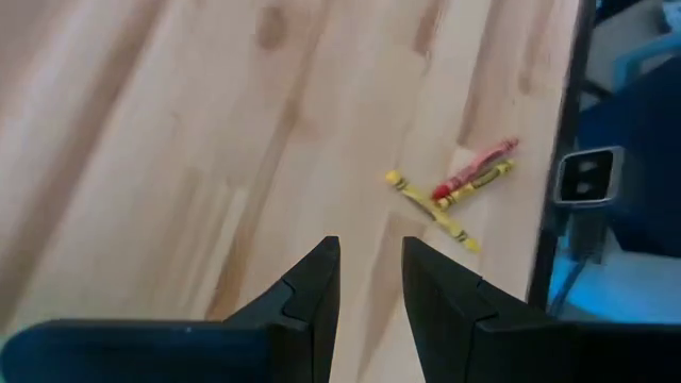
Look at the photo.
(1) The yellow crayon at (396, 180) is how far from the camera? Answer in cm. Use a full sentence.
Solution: The yellow crayon at (396, 180) has a depth from the camera of 25 cm.
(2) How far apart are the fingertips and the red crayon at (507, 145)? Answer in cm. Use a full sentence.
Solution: Measured from the fingertips, the red crayon at (507, 145) is 22 cm away.
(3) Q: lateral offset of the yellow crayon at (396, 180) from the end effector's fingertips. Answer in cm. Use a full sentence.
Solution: In the left-right direction, the yellow crayon at (396, 180) is displaced from the claw by 3 cm right.
